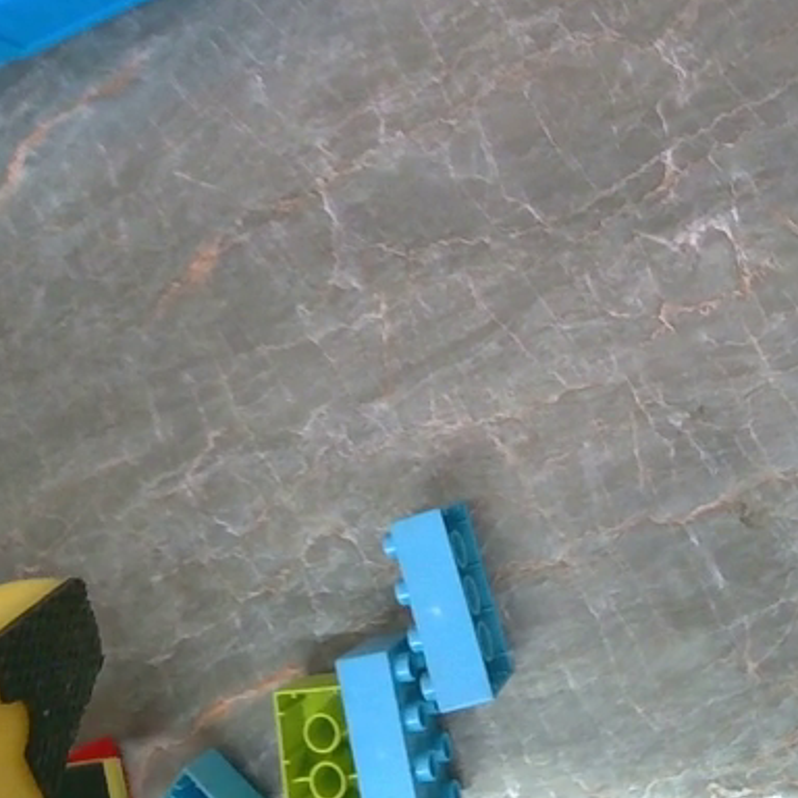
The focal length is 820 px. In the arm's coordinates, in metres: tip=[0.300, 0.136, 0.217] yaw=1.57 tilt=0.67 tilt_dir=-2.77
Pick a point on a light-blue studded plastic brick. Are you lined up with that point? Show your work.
Light-blue studded plastic brick: at (456, 630)
Spot straight below the gripper: (648, 500)
Offset right in the picture ≈ -0.060 m
Offset up in the picture ≈ -0.041 m
Picture right, in the arm's axes = (cos(yaw), sin(yaw)) = (cos(1.57), sin(1.57)) = (0.001, 1.000)
Picture up, in the arm's axes = (-sin(yaw), cos(yaw)) = (-1.000, 0.001)
Move = offset right · picture right + offset up · picture up = -0.060 · (0.001, 1.000) + (-0.041) · (-1.000, 0.001) = (0.041, -0.060) m
New position = tip + move = (0.300, 0.136) + (0.041, -0.060) = (0.341, 0.076) m
Distance to move = √(0.041² + (-0.060)²) = 0.073 m
Lined up (within 0.02 m)? 0.073 ≥ 0.02, so no
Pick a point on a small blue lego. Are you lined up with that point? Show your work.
Small blue lego: at (213, 786)
Spot straight below the gripper: (648, 500)
Offset right in the picture ≈ -0.155 m
Offset up in the picture ≈ -0.103 m
Picture right, in the arm's axes = (cos(yaw), sin(yaw)) = (cos(1.57), sin(1.57)) = (0.001, 1.000)
Picture up, in the arm's axes = (-sin(yaw), cos(yaw)) = (-1.000, 0.001)
Move = offset right · picture right + offset up · picture up = -0.155 · (0.001, 1.000) + (-0.103) · (-1.000, 0.001) = (0.103, -0.155) m
New position = tip + move = (0.300, 0.136) + (0.103, -0.155) = (0.403, -0.019) m
Distance to move = √(0.103² + (-0.155)²) = 0.186 m
Lined up (within 0.02 m)? 0.186 ≥ 0.02, so no
